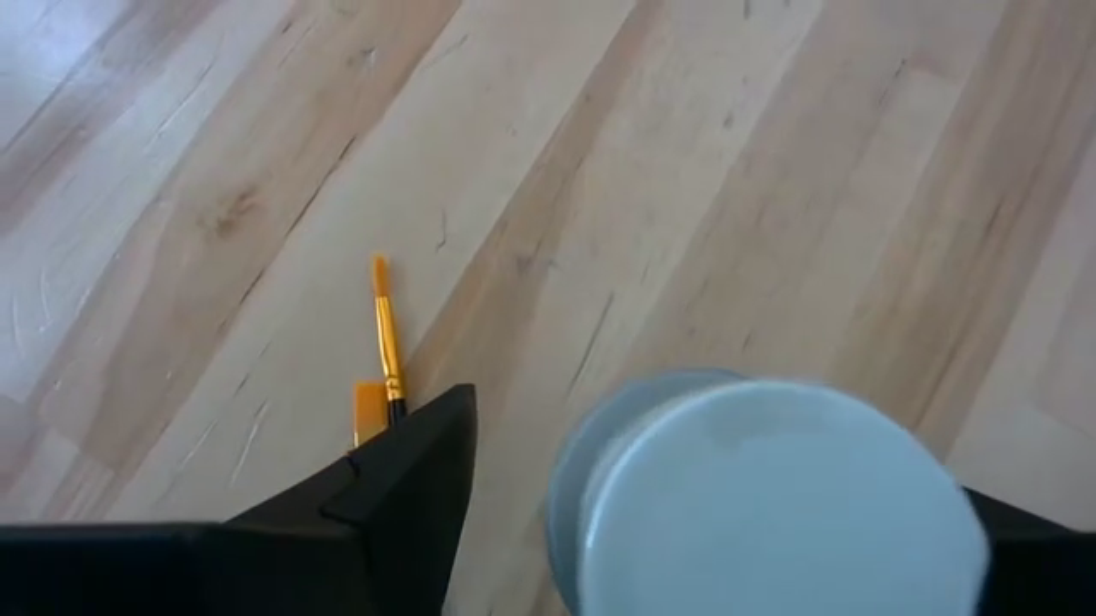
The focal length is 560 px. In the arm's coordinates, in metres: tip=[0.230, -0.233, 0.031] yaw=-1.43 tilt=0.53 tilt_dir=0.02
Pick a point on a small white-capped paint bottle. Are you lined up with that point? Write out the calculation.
Small white-capped paint bottle: pixel (764, 497)
Spot straight below the gripper: (588, 410)
Gap right in the picture ~ 0.007 m
Gap up in the picture ~ -0.009 m
Picture right, in the arm's axes = (cos(yaw), sin(yaw)) = (cos(-1.43), sin(-1.43)) = (0.140, -0.990)
Picture up, in the arm's axes = (-sin(yaw), cos(yaw)) = (0.990, 0.140)
Move = gap right * picture right + gap up * picture up = 0.007 * (0.140, -0.990) + (-0.009) * (0.990, 0.140) = (-0.008, -0.008) m
New position = tip + move = (0.230, -0.233) + (-0.008, -0.008) = (0.222, -0.241) m
Length of the move = sqrt((-0.008)**2 + (-0.008)**2) = 0.011 m
Lined up (within 0.02 m)? 0.011 < 0.02, so yes
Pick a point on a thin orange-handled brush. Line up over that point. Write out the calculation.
Thin orange-handled brush: pixel (384, 349)
Spot straight below the gripper: (588, 410)
Gap right in the picture ~ -0.051 m
Gap up in the picture ~ 0.014 m
Picture right, in the arm's axes = (cos(yaw), sin(yaw)) = (cos(-1.43), sin(-1.43)) = (0.140, -0.990)
Picture up, in the arm's axes = (-sin(yaw), cos(yaw)) = (0.990, 0.140)
Move = gap right * picture right + gap up * picture up = -0.051 * (0.140, -0.990) + 0.014 * (0.990, 0.140) = (0.007, 0.052) m
New position = tip + move = (0.230, -0.233) + (0.007, 0.052) = (0.237, -0.181) m
Length of the move = sqrt(0.007**2 + 0.052**2) = 0.052 m
Lined up before moving (within 0.02 m)? 0.052 >= 0.02, so no
